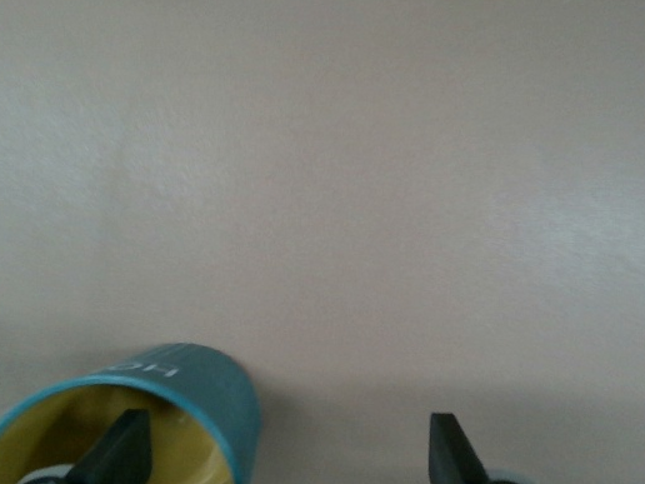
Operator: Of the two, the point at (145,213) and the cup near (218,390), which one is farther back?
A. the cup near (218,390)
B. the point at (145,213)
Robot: B. the point at (145,213)
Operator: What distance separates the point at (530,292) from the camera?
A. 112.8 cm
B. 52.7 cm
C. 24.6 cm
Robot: C. 24.6 cm
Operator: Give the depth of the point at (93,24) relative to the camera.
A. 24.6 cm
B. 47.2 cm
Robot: A. 24.6 cm
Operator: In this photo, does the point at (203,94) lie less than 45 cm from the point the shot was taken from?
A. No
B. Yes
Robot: B. Yes
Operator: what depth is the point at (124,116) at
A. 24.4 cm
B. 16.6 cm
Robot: A. 24.4 cm
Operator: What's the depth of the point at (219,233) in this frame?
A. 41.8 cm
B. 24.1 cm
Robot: B. 24.1 cm
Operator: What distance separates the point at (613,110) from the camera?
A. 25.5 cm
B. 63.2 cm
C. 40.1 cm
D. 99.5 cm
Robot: A. 25.5 cm
